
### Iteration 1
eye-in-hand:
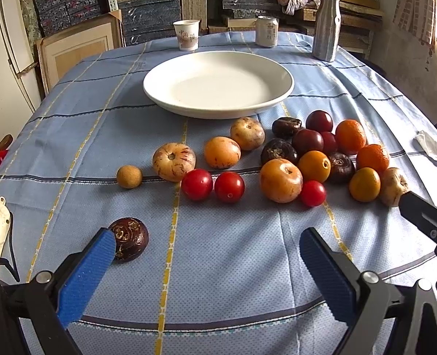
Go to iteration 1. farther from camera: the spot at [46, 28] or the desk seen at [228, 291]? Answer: The spot at [46, 28]

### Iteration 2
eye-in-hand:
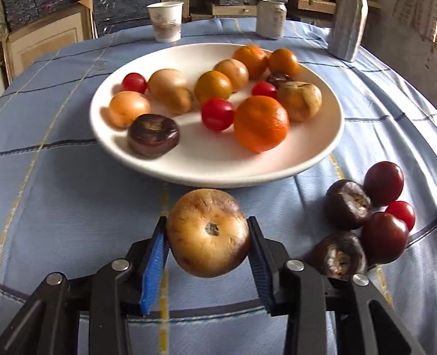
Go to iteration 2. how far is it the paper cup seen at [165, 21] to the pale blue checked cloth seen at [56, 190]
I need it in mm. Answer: 368 mm
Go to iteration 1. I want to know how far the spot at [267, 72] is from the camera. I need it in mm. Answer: 392 mm

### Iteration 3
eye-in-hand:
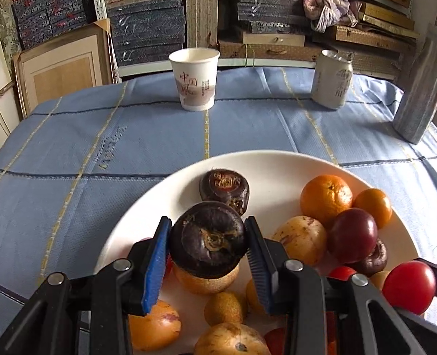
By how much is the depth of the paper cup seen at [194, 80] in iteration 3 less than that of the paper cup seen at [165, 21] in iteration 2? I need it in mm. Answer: 63 mm
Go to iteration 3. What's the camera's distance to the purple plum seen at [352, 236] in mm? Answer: 126 mm
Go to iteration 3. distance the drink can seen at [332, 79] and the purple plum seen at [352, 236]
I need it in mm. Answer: 272 mm
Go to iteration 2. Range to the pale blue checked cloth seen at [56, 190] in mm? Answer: 165 mm
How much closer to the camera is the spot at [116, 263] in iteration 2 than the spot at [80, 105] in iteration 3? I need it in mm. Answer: 280 mm
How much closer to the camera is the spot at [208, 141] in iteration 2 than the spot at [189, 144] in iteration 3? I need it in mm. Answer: 79 mm
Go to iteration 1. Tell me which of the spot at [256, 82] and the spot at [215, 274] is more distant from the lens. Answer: The spot at [256, 82]
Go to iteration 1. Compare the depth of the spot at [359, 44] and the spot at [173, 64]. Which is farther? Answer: The spot at [359, 44]
